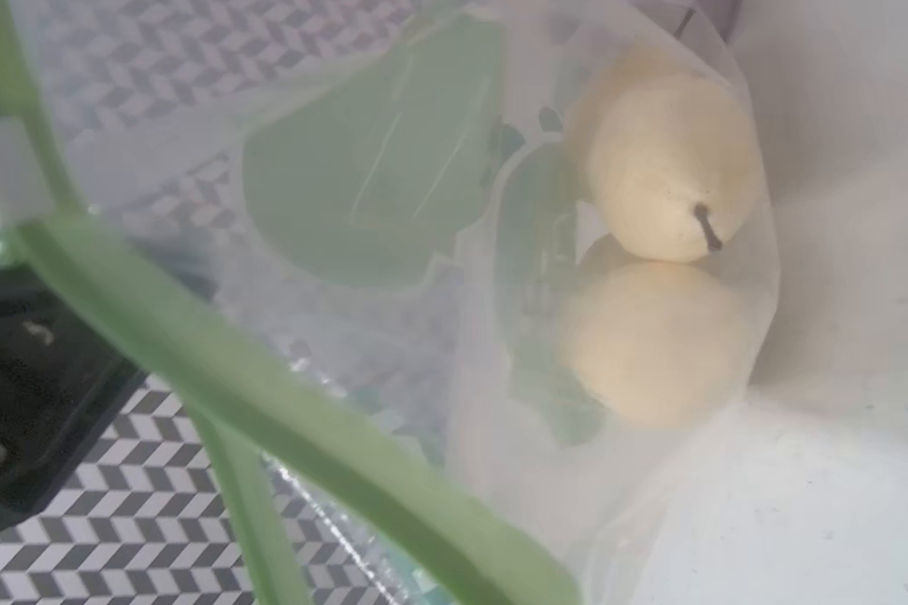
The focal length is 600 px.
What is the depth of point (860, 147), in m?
0.246
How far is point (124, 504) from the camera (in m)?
0.608
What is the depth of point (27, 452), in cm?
15.1
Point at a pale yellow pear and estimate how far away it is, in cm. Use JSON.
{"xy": [661, 338], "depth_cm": 23.1}
